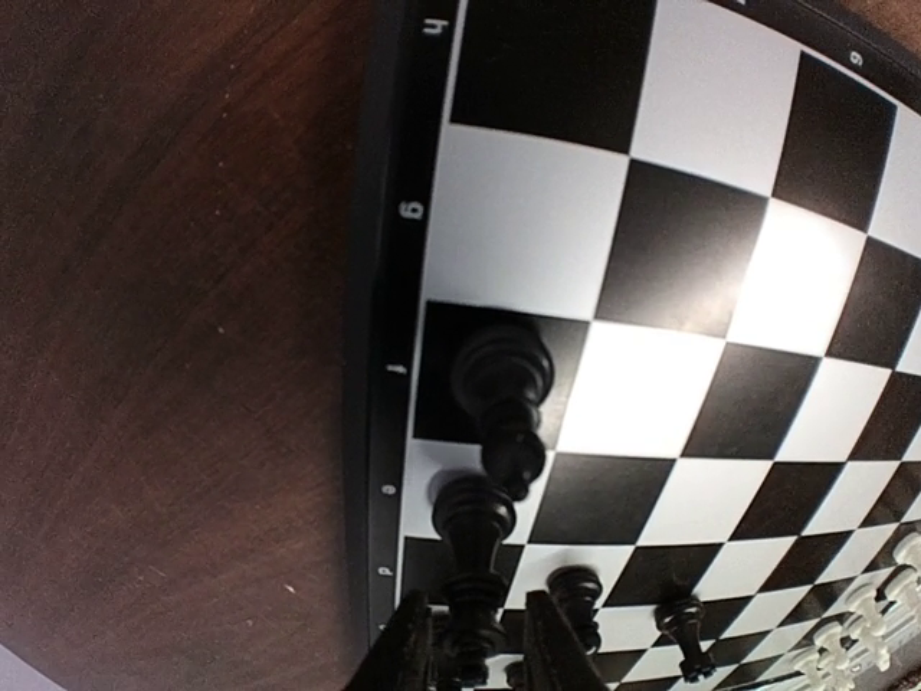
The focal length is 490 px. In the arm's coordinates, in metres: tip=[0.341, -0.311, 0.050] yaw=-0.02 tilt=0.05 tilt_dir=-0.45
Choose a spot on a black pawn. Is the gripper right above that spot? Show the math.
Black pawn: pixel (504, 367)
Going straight down, the gripper lands at: (478, 611)
Error right in the picture ≈ 0.005 m
Error up in the picture ≈ 0.050 m
Picture right, in the arm's axes = (cos(yaw), sin(yaw)) = (cos(-0.02), sin(-0.02)) = (1.000, -0.020)
Picture up, in the arm's axes = (-sin(yaw), cos(yaw)) = (0.020, 1.000)
Move = error right * picture right + error up * picture up = 0.005 * (1.000, -0.020) + 0.050 * (0.020, 1.000) = (0.006, 0.050) m
Target = tip + move = (0.341, -0.311) + (0.006, 0.050) = (0.347, -0.261) m
Length of the move = sqrt(0.006^2 + 0.050^2) = 0.050 m
Lined up (within 0.02 m)? 0.050 >= 0.02, so no
